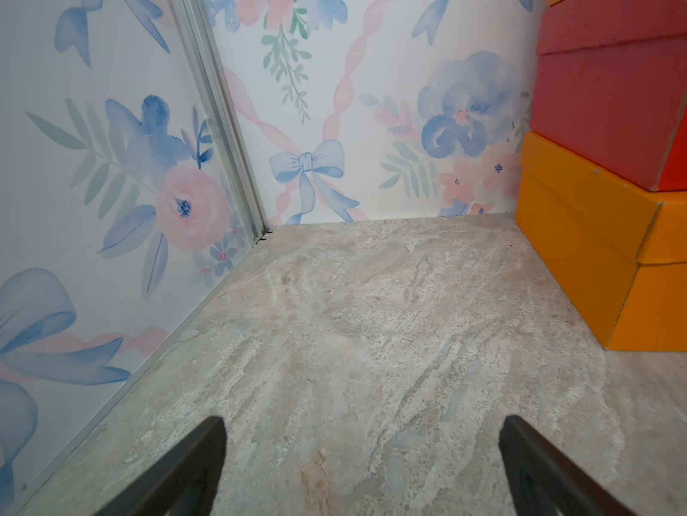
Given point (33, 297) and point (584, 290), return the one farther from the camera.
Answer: point (33, 297)
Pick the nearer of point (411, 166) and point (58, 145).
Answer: point (58, 145)
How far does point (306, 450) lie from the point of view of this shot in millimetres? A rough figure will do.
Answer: 199
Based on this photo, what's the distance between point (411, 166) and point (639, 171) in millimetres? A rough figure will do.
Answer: 334
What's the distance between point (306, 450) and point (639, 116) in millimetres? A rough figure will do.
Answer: 305
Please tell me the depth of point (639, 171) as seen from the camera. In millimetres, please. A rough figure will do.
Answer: 177
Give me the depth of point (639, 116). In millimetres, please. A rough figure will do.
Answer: 175
